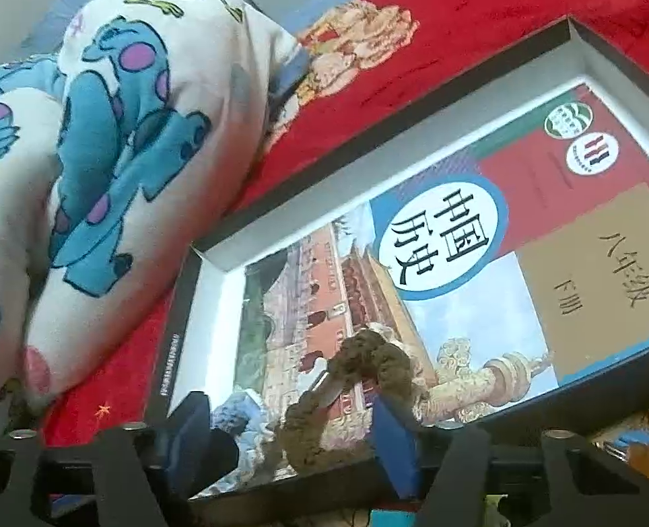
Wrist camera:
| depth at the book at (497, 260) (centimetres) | 23.4 |
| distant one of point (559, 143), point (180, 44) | point (180, 44) |
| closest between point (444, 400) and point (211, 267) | point (444, 400) |
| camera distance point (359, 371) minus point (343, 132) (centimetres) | -19.3 |
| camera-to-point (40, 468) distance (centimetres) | 7.0 |
